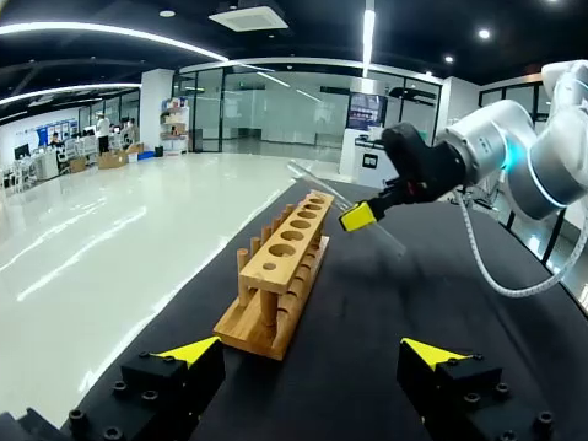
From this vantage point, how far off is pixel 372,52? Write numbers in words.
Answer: Fourteen feet.
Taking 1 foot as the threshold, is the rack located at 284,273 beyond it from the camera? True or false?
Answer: False.
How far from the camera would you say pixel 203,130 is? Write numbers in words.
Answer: Twenty-one feet.
